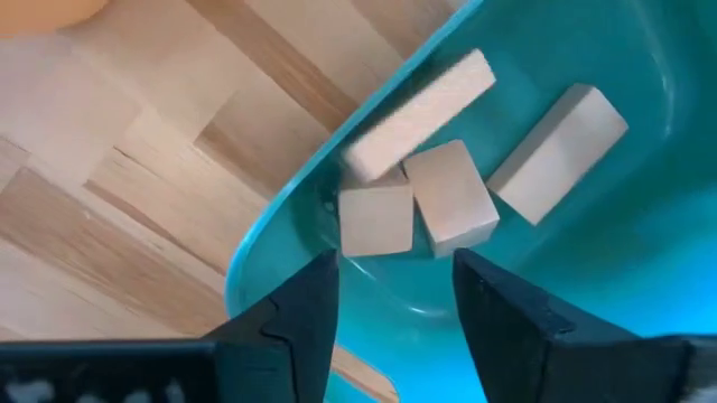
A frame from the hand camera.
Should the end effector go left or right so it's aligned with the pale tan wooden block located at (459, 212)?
Right, no doubt.
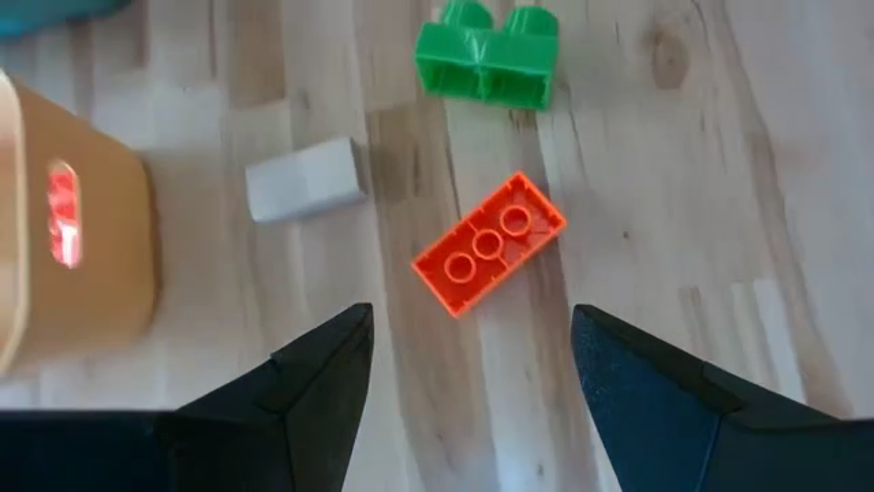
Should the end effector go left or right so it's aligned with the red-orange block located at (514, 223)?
Right, no doubt.
